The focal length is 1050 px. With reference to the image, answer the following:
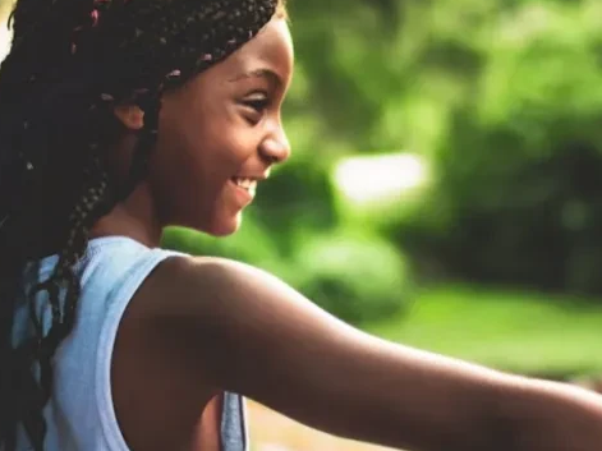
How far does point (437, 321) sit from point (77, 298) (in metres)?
9.74

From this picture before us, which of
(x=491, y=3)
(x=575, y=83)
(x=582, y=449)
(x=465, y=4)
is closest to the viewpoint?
(x=582, y=449)

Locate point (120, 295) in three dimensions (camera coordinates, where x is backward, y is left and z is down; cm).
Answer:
(-109, 19, 7)

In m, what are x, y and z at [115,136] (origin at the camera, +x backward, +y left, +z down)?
(-1.24, 0.22, -0.10)

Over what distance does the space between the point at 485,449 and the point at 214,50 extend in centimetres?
54

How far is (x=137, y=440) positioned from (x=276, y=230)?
1044 cm

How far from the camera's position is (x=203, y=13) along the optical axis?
1215 mm

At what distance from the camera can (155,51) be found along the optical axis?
120 cm

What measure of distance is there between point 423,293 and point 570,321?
10.6 feet

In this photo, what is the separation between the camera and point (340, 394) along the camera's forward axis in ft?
3.31

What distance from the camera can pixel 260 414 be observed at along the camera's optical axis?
7.87m

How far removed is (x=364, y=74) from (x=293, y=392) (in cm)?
504

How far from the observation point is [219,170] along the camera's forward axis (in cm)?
125

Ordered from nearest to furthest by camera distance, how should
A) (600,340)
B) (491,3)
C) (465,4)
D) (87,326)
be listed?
1. (87,326)
2. (465,4)
3. (491,3)
4. (600,340)

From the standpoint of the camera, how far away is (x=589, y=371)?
7.58 m

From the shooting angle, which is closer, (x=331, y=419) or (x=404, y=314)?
(x=331, y=419)

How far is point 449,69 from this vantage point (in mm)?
6260

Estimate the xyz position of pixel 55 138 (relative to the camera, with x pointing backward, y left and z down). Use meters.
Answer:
(-1.22, 0.28, -0.10)

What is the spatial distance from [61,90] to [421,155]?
1308 cm

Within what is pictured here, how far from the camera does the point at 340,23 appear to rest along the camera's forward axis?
500 centimetres

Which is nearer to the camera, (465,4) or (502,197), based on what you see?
(465,4)

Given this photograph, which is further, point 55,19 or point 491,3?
point 491,3

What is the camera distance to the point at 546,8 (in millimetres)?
12927
